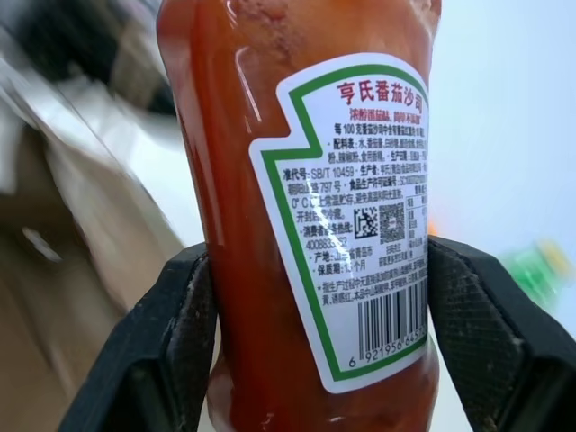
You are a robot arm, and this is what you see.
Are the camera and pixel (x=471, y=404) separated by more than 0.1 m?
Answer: No.
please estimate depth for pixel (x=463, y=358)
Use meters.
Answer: 0.075 m.
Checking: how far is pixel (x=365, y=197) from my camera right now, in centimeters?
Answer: 7.2 cm.
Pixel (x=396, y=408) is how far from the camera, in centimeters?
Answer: 8.0 cm.
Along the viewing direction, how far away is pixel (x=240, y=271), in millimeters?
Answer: 75 mm.
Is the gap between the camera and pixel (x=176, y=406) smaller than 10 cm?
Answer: Yes.
